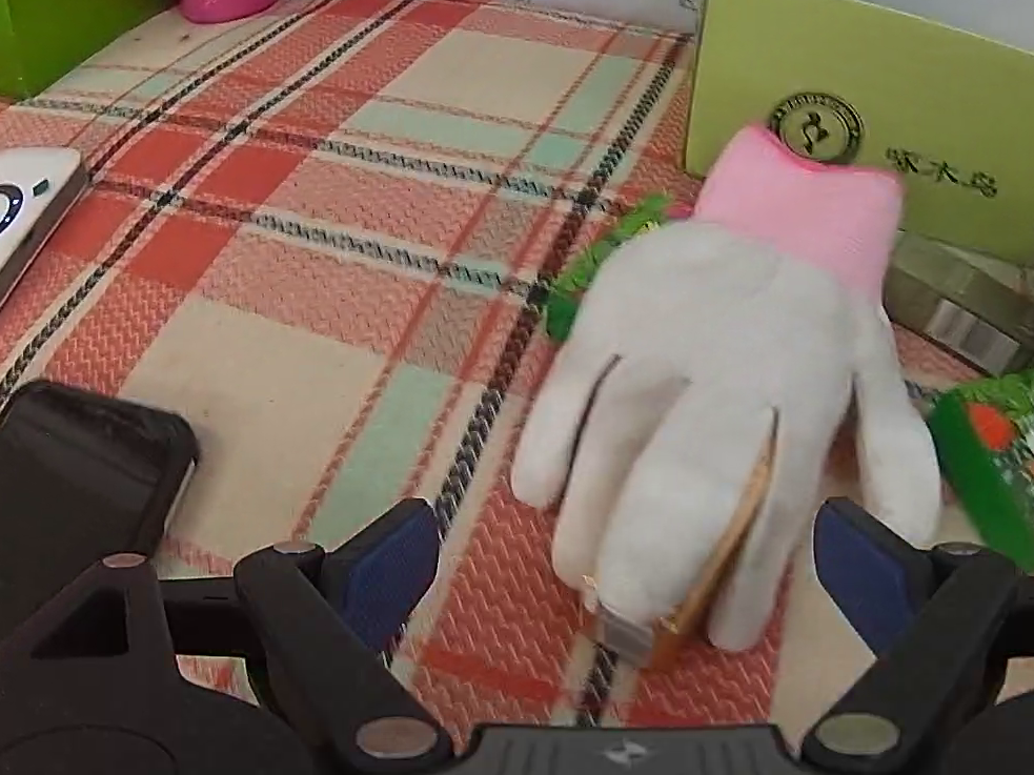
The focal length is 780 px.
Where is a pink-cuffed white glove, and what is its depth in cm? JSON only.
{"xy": [731, 326], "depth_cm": 20.4}
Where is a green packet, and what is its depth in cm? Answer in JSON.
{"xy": [994, 431], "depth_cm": 20.6}
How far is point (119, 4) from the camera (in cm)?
35.5
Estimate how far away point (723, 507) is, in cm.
16.7
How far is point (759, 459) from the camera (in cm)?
17.9
